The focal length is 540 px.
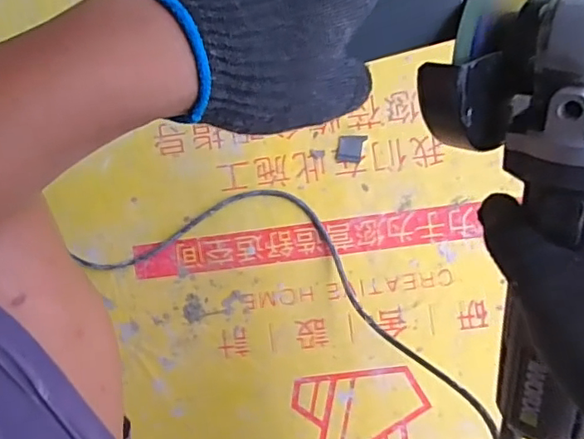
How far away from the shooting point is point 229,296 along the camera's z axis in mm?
684

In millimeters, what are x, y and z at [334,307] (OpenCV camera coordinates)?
(46, 110, 698)

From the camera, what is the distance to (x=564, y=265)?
30.0 centimetres

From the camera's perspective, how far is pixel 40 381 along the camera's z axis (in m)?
0.241

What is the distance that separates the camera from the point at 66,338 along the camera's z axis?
0.256 metres

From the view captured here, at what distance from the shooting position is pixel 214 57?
0.208 m

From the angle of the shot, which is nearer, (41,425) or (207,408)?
(41,425)

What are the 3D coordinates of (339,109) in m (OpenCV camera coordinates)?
(0.019, -0.050, 0.263)

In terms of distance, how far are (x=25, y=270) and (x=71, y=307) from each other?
3.5 cm

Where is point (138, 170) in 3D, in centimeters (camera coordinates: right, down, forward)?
(-19.4, -6.1, 66.2)

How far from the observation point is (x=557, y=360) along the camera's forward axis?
0.997 feet

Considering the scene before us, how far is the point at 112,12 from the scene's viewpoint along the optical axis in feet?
0.660

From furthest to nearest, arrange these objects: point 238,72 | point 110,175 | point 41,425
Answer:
point 110,175 > point 41,425 > point 238,72

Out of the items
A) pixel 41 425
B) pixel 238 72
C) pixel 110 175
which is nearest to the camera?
pixel 238 72

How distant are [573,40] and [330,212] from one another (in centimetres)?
44.7

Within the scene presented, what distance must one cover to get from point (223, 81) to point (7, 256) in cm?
12.6

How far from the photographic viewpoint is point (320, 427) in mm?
697

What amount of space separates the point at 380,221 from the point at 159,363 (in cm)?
32.7

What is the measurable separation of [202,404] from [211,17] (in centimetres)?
56.4

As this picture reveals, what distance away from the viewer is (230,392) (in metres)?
0.682

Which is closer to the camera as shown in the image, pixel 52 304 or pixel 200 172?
pixel 52 304

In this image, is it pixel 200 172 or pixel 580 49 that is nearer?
pixel 580 49

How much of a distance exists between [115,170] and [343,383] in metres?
0.391
